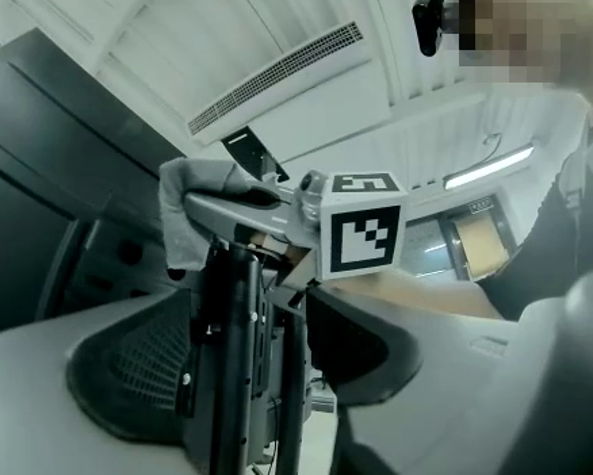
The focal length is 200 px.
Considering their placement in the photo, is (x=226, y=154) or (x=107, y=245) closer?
(x=107, y=245)

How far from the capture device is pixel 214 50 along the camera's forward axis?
0.970m

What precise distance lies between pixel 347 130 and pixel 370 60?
54.5 cm

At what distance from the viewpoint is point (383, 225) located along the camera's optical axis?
0.499 ft

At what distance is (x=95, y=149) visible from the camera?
199 millimetres

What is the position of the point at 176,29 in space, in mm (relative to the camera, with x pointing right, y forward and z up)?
(-739, 758, 1371)

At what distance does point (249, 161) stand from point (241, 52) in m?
1.130

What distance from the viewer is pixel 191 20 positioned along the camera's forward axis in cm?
73.7

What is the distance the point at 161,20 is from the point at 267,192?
1639 millimetres

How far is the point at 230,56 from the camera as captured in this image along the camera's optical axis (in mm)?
1033

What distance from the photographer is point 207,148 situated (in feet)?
4.900

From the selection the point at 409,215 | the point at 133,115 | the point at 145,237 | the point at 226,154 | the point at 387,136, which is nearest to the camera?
the point at 145,237

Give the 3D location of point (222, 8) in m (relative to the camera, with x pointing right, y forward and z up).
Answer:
(-0.382, 0.719, 1.400)

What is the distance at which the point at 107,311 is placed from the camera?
2.02 inches

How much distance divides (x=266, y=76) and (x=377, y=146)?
4.902ft

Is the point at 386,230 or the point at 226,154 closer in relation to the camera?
the point at 386,230

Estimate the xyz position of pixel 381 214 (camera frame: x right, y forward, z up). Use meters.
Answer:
(0.061, 0.147, 0.015)

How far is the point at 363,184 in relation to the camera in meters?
0.169

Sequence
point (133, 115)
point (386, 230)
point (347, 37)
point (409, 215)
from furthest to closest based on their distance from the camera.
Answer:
point (409, 215) → point (347, 37) → point (133, 115) → point (386, 230)

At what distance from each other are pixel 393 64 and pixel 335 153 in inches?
41.97

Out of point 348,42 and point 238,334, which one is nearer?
point 238,334

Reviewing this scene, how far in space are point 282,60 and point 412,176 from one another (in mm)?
2368

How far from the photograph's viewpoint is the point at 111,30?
51.6 cm
